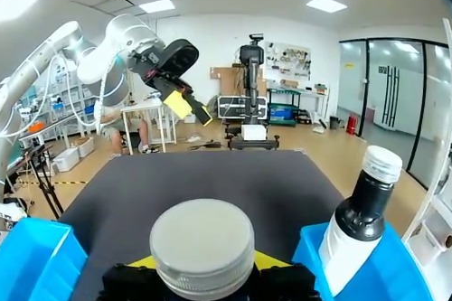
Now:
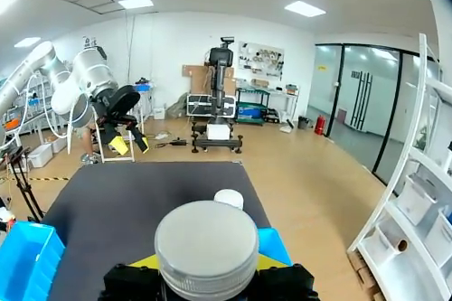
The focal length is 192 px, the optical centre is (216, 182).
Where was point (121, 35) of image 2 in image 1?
hidden
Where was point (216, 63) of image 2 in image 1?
[247, 61]
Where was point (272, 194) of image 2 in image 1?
hidden
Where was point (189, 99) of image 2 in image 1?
[220, 102]
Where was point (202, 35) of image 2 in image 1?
[228, 37]
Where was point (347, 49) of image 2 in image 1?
[371, 44]
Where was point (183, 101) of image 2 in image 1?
[214, 104]
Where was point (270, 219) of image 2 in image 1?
hidden
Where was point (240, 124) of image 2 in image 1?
[273, 125]
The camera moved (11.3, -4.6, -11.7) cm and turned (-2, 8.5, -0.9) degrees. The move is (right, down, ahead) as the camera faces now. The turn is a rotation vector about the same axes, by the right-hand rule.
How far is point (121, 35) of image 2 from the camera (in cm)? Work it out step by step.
In image 1: hidden, so can't triangulate
Depth ≈ 287.1 cm
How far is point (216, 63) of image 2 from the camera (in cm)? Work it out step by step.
In image 1: (247, 61)
Lens distortion: too large to triangulate
Depth ≈ 207.7 cm
